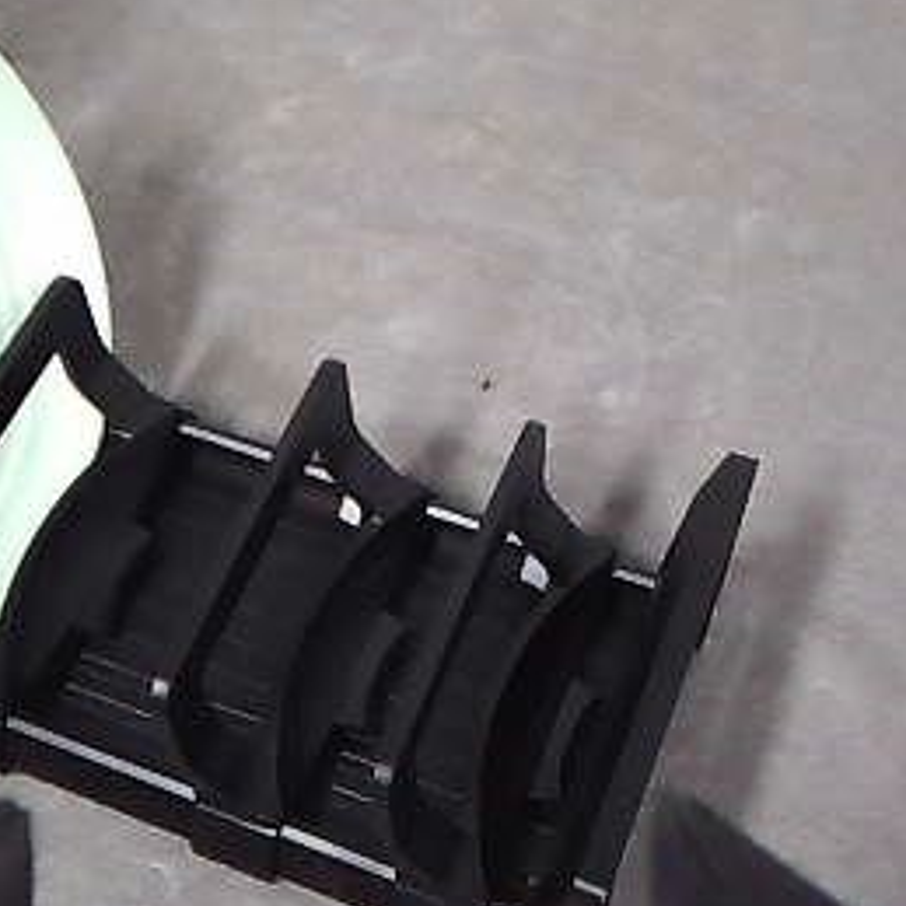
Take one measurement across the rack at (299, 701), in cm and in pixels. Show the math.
Actual size ≈ 12.2 cm
Edge pixels: (199, 849), (348, 405)
Size in the image = sqrt((348 - 199)^2 + (849 - 405)^2) = 468 px
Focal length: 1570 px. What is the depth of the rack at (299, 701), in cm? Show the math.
Depth = focal length * actual size / size in the image = 1570 * 12.2 / 468 = 40.9 cm
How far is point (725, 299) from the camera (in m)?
0.506
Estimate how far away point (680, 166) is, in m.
0.538
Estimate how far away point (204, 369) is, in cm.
50.0
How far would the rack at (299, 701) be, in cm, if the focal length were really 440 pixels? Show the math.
Depth = focal length * actual size / size in the image = 440 * 12.2 / 468 = 11.5 cm
